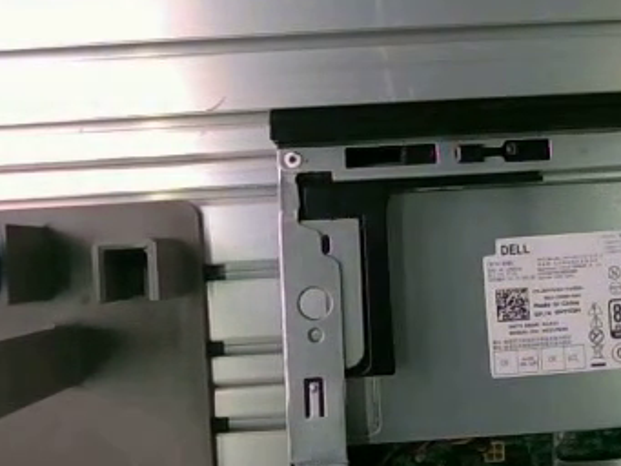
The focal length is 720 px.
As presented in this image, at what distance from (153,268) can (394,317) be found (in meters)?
0.159

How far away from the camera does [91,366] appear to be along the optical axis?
0.387 m

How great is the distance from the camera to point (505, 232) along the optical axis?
215 millimetres

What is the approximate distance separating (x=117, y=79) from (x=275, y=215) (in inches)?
4.35

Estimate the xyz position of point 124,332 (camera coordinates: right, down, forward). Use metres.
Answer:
(-0.094, 0.051, 0.386)

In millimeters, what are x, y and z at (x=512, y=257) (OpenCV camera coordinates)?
(62, 8, 215)

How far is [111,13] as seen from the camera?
394 mm

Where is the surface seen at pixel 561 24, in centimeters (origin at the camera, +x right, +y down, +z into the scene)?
(13.3, -11.1, 36.8)

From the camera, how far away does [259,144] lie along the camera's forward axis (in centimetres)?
38.4

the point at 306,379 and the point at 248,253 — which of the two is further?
the point at 248,253

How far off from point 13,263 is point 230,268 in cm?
10.1

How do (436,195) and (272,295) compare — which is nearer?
(436,195)

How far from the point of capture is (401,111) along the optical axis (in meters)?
0.209

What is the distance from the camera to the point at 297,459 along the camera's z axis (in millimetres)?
206

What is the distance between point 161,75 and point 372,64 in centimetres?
11.1

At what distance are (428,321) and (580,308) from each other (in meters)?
0.047

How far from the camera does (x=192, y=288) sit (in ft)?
1.255

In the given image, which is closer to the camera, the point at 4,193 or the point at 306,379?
the point at 306,379

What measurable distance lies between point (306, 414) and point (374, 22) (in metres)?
0.239

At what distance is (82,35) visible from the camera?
39.5 centimetres

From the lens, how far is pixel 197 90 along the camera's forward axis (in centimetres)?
38.8
